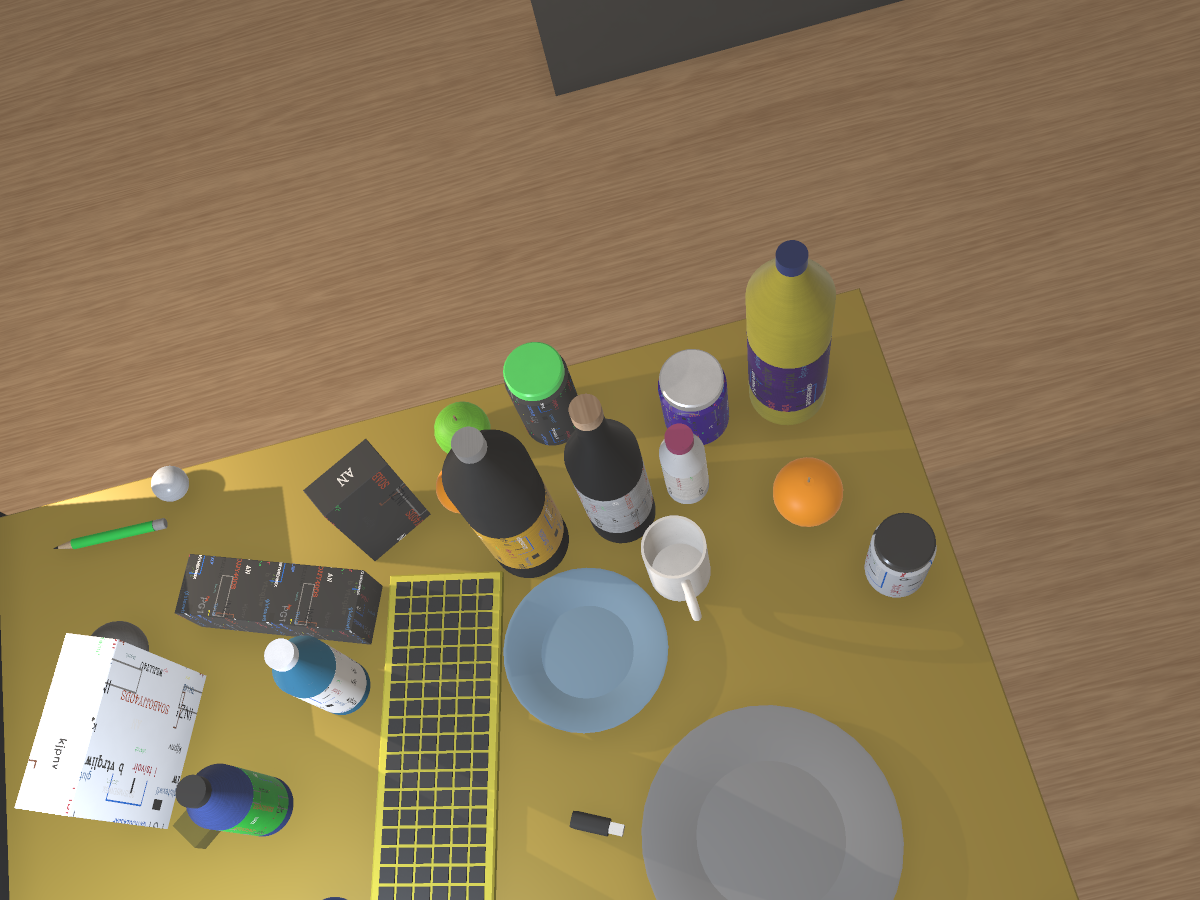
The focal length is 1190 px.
1. How far does the box at (112, 734) lie from the point of view of this shot?
A: 1.17 meters B: 2.34 meters C: 0.59 meters
A
2. what's the real distance pixel (422, 668) to the plate at (771, 813)
A: 0.64 meters B: 0.40 meters C: 1.03 meters
B
3. Guess how far the plug at (595, 824) is from the lens.
A: 1.22 meters B: 3.23 meters C: 1.99 meters
A
4. How far does pixel (422, 668) lie from the point of view of this shot?
A: 5.57 meters B: 1.30 meters C: 0.63 meters D: 2.69 meters
B
5. distance from the box at (112, 734) to the bottle at (684, 464)?
A: 0.14 meters B: 0.63 meters C: 0.30 meters
B
6. Tell me the distance from the camera to pixel (212, 818).
A: 1.64 meters B: 1.15 meters
B
7. Depth of the plate at (771, 813) from the viewer?
A: 4.70 meters B: 2.99 meters C: 1.21 meters D: 1.91 meters
C
8. How far is pixel (774, 480) from where the picture was taken?
A: 0.38 meters B: 0.20 meters C: 0.72 meters D: 1.35 meters
D
